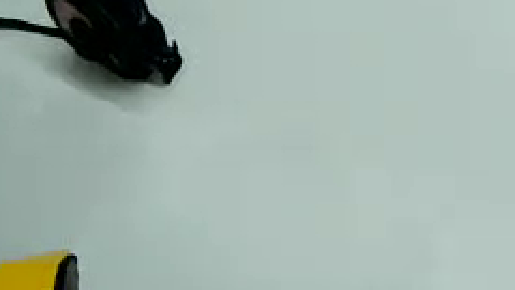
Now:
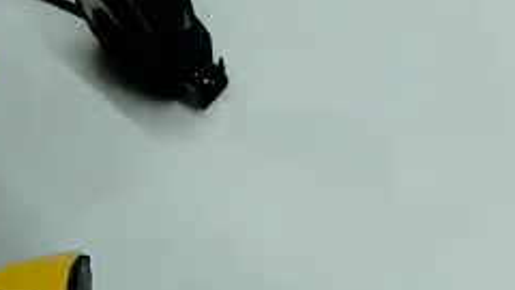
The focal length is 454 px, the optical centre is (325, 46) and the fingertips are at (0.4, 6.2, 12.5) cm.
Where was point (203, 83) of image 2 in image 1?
[163, 63]
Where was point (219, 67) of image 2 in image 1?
[174, 49]
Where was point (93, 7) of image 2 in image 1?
[70, 19]
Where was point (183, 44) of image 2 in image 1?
[144, 35]
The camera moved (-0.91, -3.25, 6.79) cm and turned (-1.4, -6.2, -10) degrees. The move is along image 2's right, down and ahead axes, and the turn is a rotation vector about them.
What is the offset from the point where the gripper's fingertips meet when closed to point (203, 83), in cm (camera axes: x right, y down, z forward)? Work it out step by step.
In image 1: (163, 63)
Lens distortion: small
With the camera's turn undone = (163, 63) rotated by (1.4, 6.2, 10) degrees = (217, 28)
Disparity in y = 28 - 83 = -55 px
Pixels from centre = 28 - 46 = -18 px
Depth = (focal length * move down - pixels from centre * move ahead) / disparity = (454 * (-3.25) - (-18) * 6.79) / (-55) = (-1475.5 - (-122.22)) / (-55) = -1353.28 / (-55) = 24.6 cm
Right of the camera ~ -6.8 cm
Down from the camera ~ 2.1 cm
From the fingertips = (right, down, depth) - fingertips = (-6.8, 2.1, 24.6) - (0.4, 6.2, 12.5) = (-7.2, -4.1, 12.1) cm
Between the fingers? no
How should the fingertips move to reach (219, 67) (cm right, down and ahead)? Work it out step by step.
In image 1: (174, 49)
Lens distortion: small
With the camera's turn undone = (174, 49) rotated by (1.4, 6.2, 10) degrees = (229, 17)
Disparity in y = 17 - 67 = -50 px
Pixels from centre = 17 - 46 = -29 px
Depth = (focal length * move down - pixels from centre * move ahead) / disparity = (454 * (-3.25) - (-29) * 6.79) / (-50) = (-1475.5 - (-196.91)) / (-50) = -1278.59 / (-50) = 25.6 cm
Right of the camera = (x - centre x) * depth / focal length = (219 - 325) * 25.6 / 454 = -6.0 cm
Down from the camera = (y - centre y) * depth / focal length = (67 - 46) * 25.6 / 454 = 1.2 cm
From the fingertips = (right, down, depth) - fingertips = (-6.0, 1.2, 25.6) - (0.4, 6.2, 12.5) = (-6.4, -5.0, 13.1) cm
Between the fingers? no
